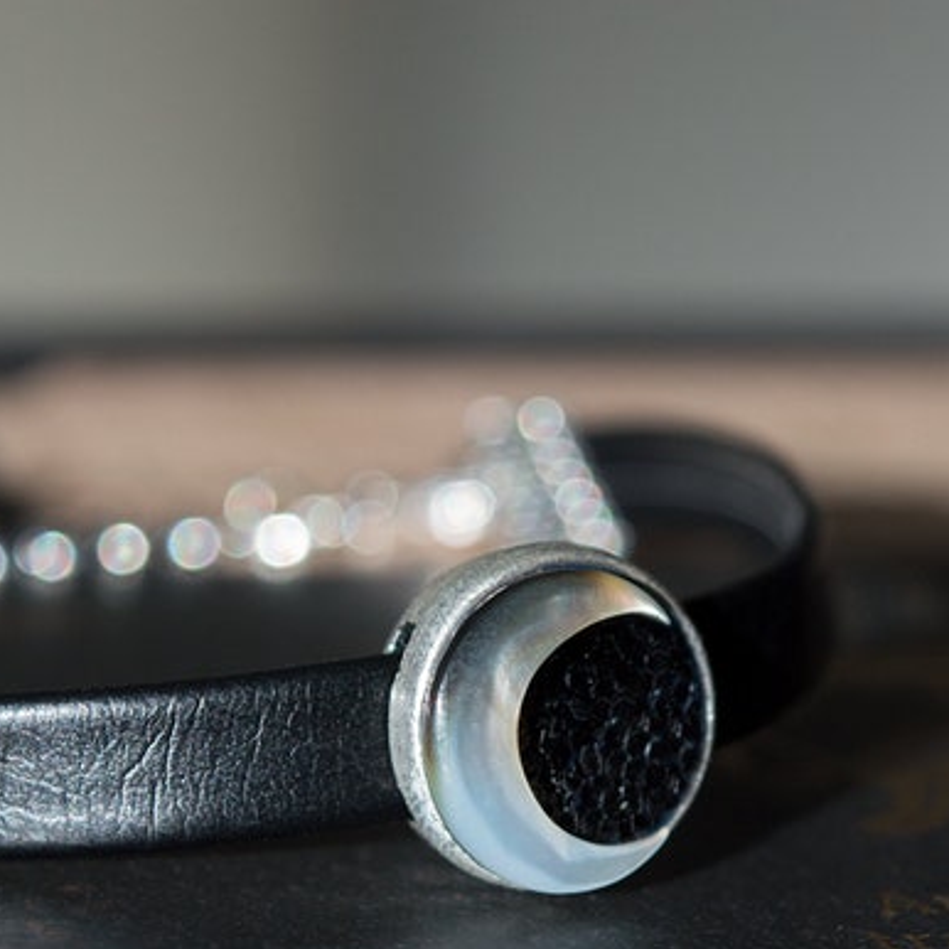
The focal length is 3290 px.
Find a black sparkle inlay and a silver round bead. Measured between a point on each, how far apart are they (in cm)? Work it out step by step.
Black sparkle inlay: at (613, 728), depth: about 18.9 cm
Silver round bead: at (492, 696), depth: about 18.4 cm
Gap in the image plane: about 0.7 cm
Depth gap = 18.9 - 18.4 = 0.5 cm
Distance = sqrt(gap in the image plane^2 + depth gap^2) = sqrt(0.7^2 + 0.5^2) = 0.9 cm
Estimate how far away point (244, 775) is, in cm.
19.0
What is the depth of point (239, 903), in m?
0.19
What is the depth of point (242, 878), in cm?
19.8
